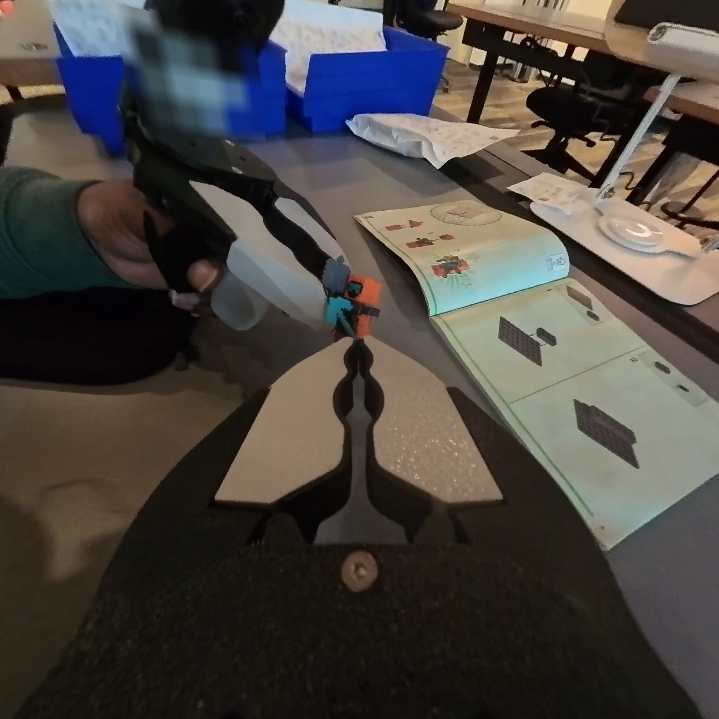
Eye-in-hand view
Input: How far into the scene is the surface at (343,92), counting from the camera?
Output: 50.0 cm
Input: Tell me how far into the scene the surface at (26,289) sits, measured from the camera.
Output: 20.8 cm
Input: What's farther from the viewpoint: the surface at (440,183) or the surface at (532,300)?
Output: the surface at (440,183)
Input: what is distance of the surface at (39,480) to the camera
Output: 18.0 cm
Input: Straight-line distance, the surface at (343,92) to the surface at (39,480)?
Output: 62.8 cm
Input: Answer this for the image: the surface at (78,344) closer to the camera than the surface at (665,531)? Reply YES or NO.
Output: NO
Input: If you measured straight from the surface at (532,300) to the surface at (665,531) with a ruler, what would you get?
Output: 20.1 cm
